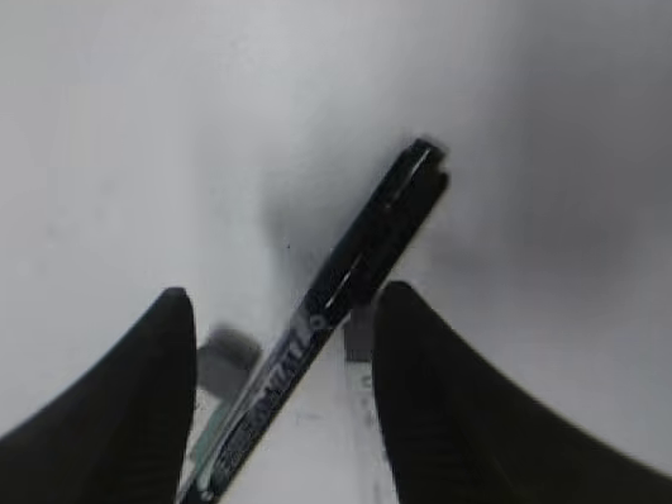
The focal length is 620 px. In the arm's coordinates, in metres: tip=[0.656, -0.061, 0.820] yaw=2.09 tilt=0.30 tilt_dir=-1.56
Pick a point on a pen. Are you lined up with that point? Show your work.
Pen: at (365, 258)
Going straight down, the gripper lands at: (321, 267)
Error right in the image ≈ 0.011 m
Error up in the image ≈ 0.004 m
Image right, in the arm's axes = (cos(yaw), sin(yaw)) = (cos(2.09), sin(2.09)) = (-0.496, 0.868)
Image up, in the arm's axes = (-sin(yaw), cos(yaw)) = (-0.868, -0.496)
Move = error right × image right + error up × image up = 0.011 × (-0.496, 0.868) + 0.004 × (-0.868, -0.496) = (-0.009, 0.008) m
Target = tip + move = (0.656, -0.061) + (-0.009, 0.008) = (0.647, -0.053) m
Length of the move = √((-0.009)² + 0.008²) = 0.012 m
Lined up (within 0.02 m)? 0.012 < 0.02, so yes
